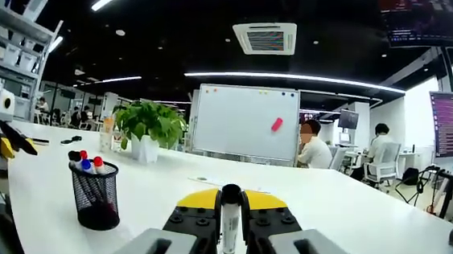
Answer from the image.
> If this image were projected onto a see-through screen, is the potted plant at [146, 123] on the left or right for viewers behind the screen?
right
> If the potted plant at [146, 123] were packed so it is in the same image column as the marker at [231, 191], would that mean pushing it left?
no
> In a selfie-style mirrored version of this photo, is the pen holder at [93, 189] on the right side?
yes
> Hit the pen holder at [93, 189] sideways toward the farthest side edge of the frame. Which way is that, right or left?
right
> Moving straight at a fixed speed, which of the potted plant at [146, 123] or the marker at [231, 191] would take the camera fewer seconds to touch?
the marker
